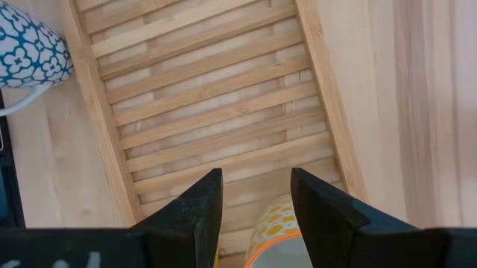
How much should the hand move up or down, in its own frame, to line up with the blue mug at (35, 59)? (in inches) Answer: up: 1.7 in
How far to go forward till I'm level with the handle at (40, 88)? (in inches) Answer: 6.2 in
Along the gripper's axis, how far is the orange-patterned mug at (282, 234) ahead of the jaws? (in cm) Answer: 2.3 cm
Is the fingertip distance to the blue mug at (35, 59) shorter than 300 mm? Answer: yes
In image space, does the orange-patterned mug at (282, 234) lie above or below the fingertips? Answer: below
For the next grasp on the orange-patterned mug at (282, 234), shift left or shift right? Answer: right
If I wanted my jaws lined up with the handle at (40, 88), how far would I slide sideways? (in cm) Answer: left: 21.9 cm
